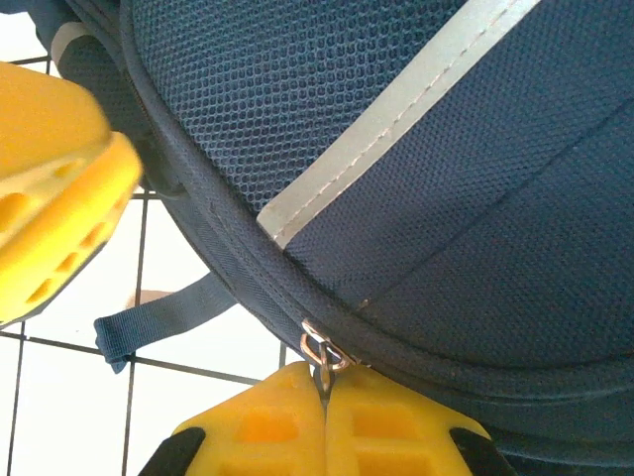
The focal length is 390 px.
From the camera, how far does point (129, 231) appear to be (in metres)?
0.245

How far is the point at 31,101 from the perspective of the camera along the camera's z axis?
7.8 centimetres

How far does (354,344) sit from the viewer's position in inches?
3.33

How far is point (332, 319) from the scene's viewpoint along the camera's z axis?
8.6cm

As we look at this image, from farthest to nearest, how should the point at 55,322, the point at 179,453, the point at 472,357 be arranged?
the point at 55,322, the point at 472,357, the point at 179,453

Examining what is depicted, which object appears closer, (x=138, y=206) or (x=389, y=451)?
(x=389, y=451)

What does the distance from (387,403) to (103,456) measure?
246 millimetres

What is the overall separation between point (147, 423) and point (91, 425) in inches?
1.77

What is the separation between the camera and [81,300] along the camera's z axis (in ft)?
0.835

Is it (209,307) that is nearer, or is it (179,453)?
(179,453)

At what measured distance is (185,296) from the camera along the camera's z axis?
0.222 m

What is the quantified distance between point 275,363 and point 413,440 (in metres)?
0.154

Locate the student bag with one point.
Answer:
(416, 178)

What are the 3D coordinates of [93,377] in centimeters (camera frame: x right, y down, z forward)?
(-14.2, 8.6, 24.6)

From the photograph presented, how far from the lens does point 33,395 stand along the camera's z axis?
0.865 ft

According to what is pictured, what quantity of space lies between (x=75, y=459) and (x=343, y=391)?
25.9cm

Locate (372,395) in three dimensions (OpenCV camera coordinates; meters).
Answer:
(0.011, 0.029, 0.073)

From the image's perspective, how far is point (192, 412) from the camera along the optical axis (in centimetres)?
22.1
